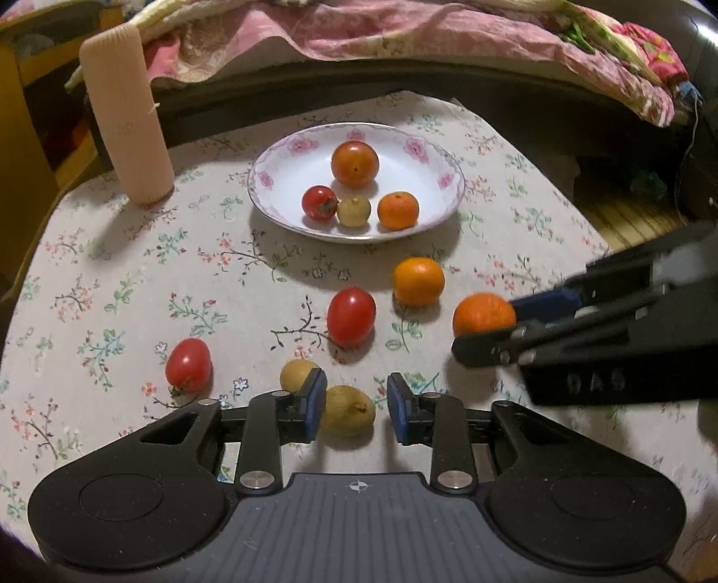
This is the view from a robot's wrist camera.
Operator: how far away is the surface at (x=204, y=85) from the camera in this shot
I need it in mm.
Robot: 313 mm.
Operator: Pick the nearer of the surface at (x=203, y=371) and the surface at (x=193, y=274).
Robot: The surface at (x=203, y=371).
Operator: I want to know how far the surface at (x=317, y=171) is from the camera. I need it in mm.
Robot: 309 mm.
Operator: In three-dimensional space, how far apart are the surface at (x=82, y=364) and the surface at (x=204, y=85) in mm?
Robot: 336 mm.
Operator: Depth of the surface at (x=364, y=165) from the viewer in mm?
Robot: 273 mm.
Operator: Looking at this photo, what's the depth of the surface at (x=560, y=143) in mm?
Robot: 588 mm.
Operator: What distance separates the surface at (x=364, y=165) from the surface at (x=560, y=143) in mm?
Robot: 593 mm.
